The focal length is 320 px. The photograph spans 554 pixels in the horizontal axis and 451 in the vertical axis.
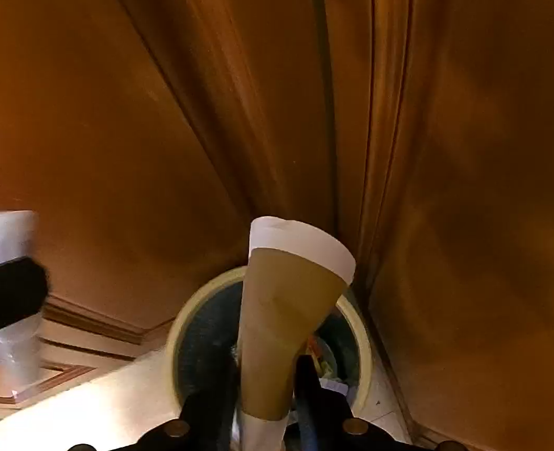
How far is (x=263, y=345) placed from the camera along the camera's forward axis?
9.7 cm

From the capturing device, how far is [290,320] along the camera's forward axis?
0.327 feet

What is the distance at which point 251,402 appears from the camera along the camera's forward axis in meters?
0.092

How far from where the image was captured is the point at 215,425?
6.7cm

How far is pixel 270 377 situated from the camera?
0.095 m

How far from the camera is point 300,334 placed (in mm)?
99
